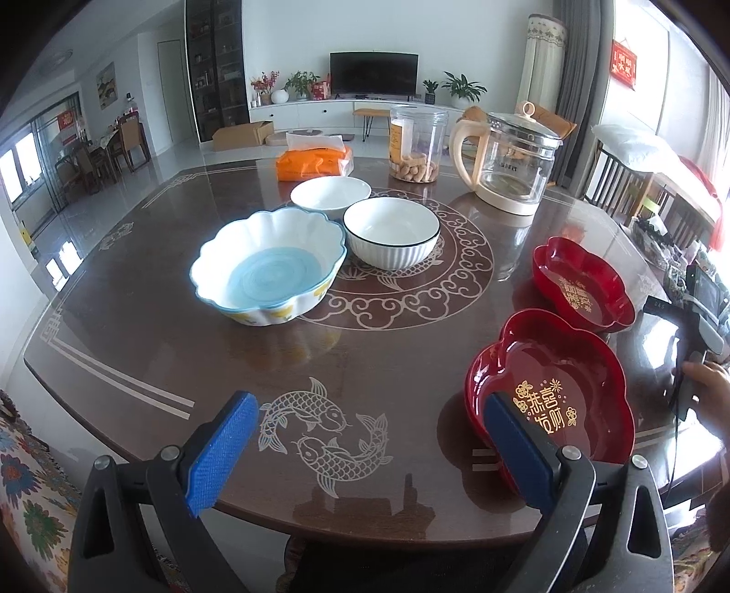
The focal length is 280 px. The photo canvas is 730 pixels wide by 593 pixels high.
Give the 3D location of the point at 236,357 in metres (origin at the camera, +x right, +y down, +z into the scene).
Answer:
(-0.133, 0.044, 0.256)

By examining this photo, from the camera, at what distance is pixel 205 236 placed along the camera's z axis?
39.5cm

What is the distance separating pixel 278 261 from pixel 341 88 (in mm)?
2881

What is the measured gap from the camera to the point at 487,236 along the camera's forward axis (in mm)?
404

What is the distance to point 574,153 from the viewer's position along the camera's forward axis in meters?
1.672

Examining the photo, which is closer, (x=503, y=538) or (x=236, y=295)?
(x=503, y=538)

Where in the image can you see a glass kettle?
(506, 159)

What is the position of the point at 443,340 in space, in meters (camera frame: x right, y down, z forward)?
(0.075, 0.027, 0.276)

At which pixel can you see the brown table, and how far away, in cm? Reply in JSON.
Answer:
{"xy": [137, 328], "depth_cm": 27.1}

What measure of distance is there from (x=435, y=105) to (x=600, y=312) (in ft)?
9.139

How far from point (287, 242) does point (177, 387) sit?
0.224 meters

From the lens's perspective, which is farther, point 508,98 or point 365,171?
point 508,98

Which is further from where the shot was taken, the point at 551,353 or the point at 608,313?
the point at 608,313

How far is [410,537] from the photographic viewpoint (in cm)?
15.8

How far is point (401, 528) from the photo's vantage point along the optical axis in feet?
0.536

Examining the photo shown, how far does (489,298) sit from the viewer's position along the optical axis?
316 millimetres

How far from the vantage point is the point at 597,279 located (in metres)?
0.334

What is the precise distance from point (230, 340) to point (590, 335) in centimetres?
37.2

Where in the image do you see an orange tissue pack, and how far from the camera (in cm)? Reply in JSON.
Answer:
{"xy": [315, 161], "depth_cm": 48.7}

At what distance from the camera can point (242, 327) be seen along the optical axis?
28.0 centimetres
